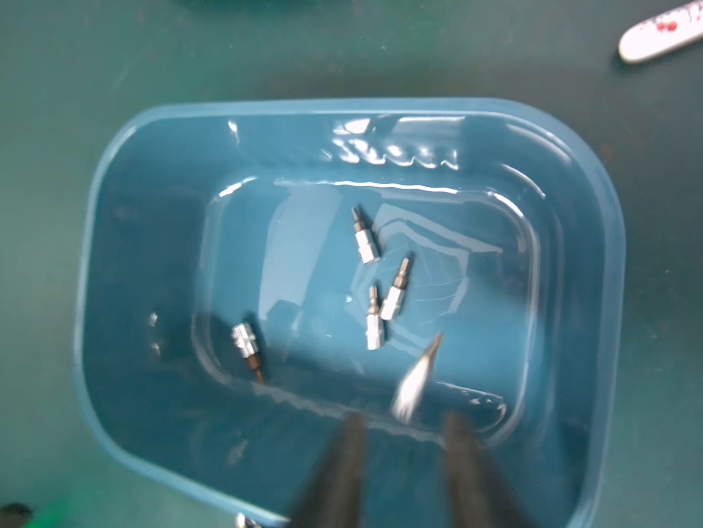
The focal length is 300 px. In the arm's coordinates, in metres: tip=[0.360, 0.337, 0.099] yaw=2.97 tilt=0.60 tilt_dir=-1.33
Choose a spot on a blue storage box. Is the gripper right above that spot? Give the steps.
Blue storage box: pixel (227, 188)
Where the gripper would land: (441, 369)
Gap right in the picture ≈ -0.147 m
Gap up in the picture ≈ 0.108 m
Picture right, in the arm's axes = (cos(yaw), sin(yaw)) = (cos(2.97), sin(2.97)) = (-0.985, 0.171)
Picture up, in the arm's axes = (-sin(yaw), cos(yaw)) = (-0.171, -0.985)
Move = gap right × picture right + gap up × picture up = -0.147 × (-0.985, 0.171) + 0.108 × (-0.171, -0.985) = (0.126, -0.132) m
Target = tip + move = (0.360, 0.337) + (0.126, -0.132) = (0.486, 0.205) m
Distance to move = √(0.126² + (-0.132)²) = 0.182 m
Lined up (within 0.02 m)? 0.182 ≥ 0.02, so no
